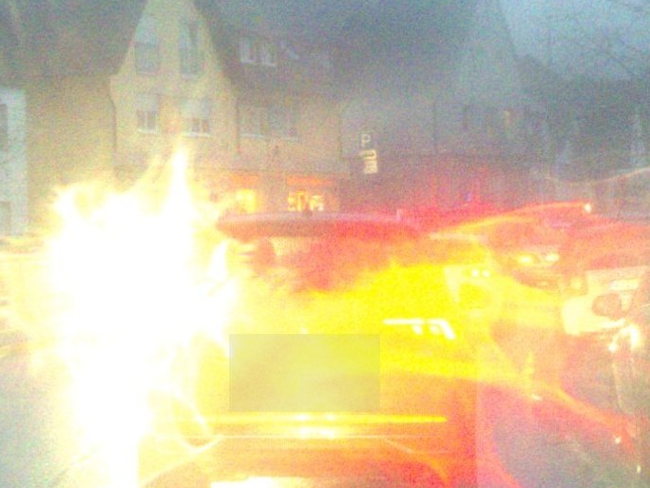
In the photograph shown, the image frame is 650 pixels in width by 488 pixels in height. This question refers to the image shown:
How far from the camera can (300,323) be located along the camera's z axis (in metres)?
16.3

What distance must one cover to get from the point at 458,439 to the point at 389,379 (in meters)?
0.46

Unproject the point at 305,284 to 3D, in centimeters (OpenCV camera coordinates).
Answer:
(-10, 20, 1634)

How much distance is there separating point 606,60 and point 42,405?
9560 mm

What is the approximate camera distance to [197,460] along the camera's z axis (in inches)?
640

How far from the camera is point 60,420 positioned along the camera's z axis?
1626cm

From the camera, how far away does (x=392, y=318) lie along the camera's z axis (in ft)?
53.5

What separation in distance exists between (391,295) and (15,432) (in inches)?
78.3

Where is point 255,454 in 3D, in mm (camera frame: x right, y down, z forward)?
(-347, 1045, 16258)

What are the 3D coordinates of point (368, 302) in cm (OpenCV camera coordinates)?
(22, 29, 1629)

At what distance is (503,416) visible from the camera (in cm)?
1630

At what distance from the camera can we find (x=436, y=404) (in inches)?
640

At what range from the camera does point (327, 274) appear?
1633cm

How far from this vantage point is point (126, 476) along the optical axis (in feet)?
53.4

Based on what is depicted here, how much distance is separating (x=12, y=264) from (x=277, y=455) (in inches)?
1111

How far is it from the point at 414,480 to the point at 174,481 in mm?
1200

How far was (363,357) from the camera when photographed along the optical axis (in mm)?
16307
